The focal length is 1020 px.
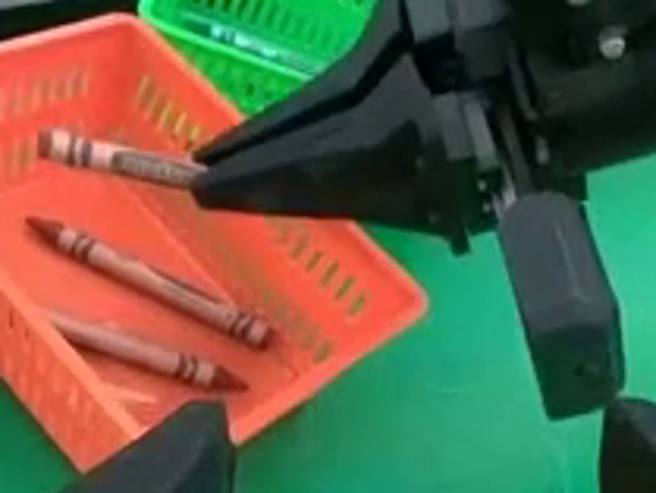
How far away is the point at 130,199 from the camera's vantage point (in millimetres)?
349

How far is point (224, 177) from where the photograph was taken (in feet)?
0.944

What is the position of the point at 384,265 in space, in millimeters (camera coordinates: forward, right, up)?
(306, 17, -6)

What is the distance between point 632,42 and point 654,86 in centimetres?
1.3

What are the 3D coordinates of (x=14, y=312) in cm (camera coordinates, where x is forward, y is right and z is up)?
(25.5, -7.9, -1.7)

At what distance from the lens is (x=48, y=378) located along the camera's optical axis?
0.263 metres

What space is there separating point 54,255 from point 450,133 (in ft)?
0.452

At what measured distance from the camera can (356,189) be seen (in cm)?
28.1

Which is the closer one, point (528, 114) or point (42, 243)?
point (528, 114)

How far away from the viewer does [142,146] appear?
1.123 ft

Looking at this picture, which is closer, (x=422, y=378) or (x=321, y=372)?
(x=321, y=372)

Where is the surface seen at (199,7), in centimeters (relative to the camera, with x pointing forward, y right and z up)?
(41.4, -5.2, 9.6)

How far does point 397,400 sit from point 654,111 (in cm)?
13.8

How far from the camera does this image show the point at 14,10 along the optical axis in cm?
38.4

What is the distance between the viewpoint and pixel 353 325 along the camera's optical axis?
317mm

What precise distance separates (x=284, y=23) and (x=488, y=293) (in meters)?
0.140

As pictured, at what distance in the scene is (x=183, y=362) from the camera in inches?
12.00

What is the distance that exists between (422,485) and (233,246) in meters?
0.098

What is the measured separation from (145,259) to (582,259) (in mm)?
160

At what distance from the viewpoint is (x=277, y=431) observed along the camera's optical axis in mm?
316
